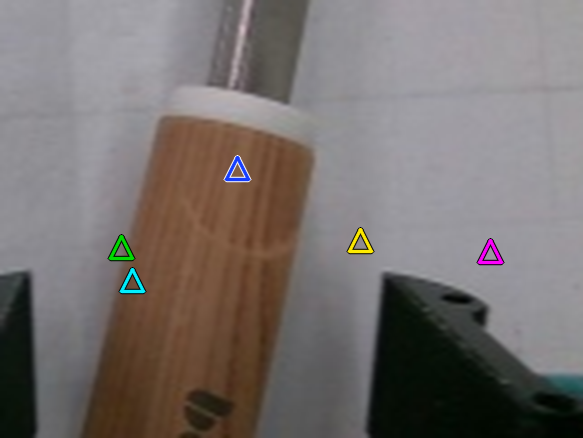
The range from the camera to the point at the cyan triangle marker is 0.095 metres.
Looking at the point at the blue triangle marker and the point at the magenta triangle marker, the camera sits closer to the point at the blue triangle marker.
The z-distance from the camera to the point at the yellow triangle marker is 0.121 metres.
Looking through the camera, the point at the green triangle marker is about 0.113 metres away.
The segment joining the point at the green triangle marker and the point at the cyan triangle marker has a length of 0.019 metres.
